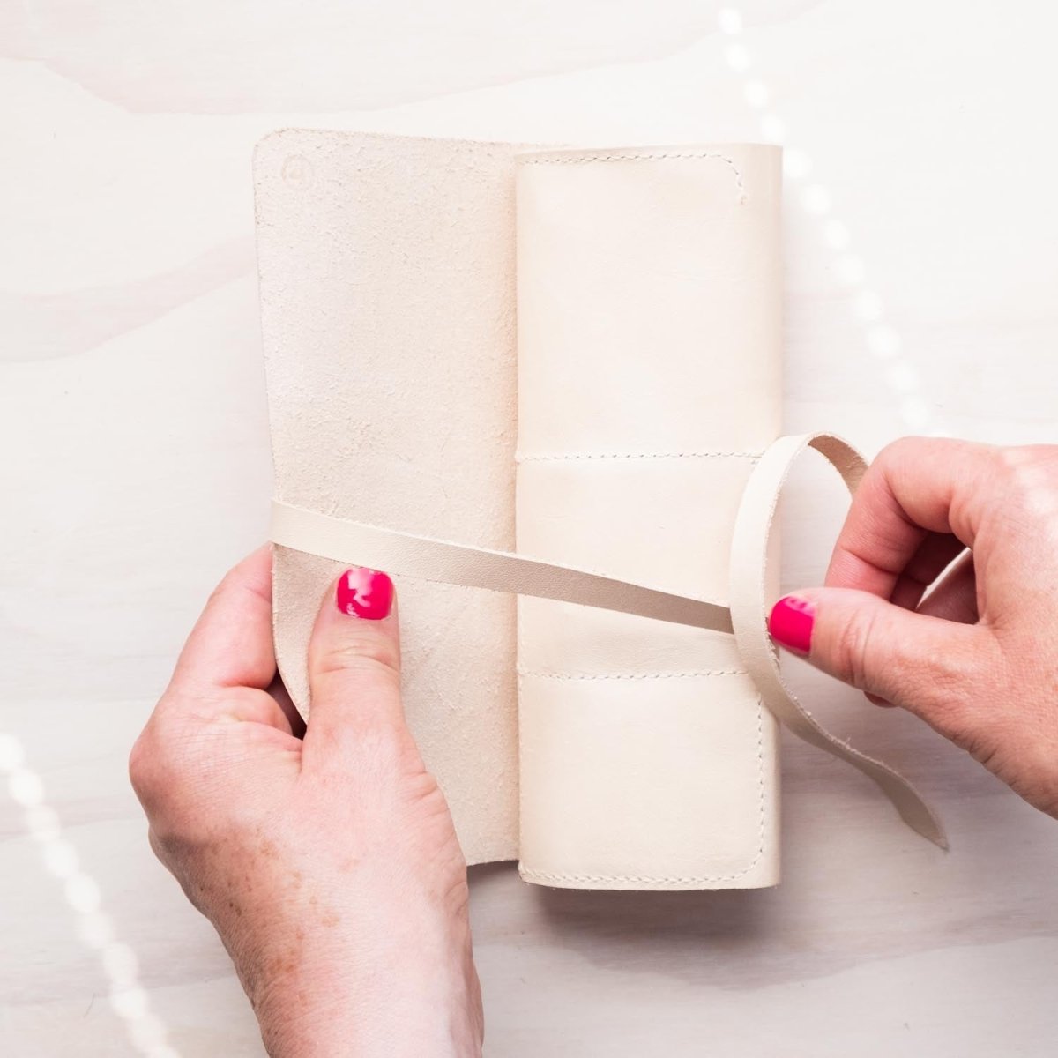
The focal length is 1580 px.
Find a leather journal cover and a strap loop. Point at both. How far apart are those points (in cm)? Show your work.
Leather journal cover: at (561, 462), depth ≈ 42.6 cm
Strap loop: at (636, 598), depth ≈ 41.4 cm
Gap in the image plane ≈ 4.1 cm
Depth gap = 42.6 - 41.4 = 1.2 cm
Distance = sqrt(gap in the image plane^2 + depth gap^2) = sqrt(4.1^2 + 1.2^2) = 4.3 cm
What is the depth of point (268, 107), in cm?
47.4
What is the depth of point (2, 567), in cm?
47.5
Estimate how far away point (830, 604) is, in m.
0.41
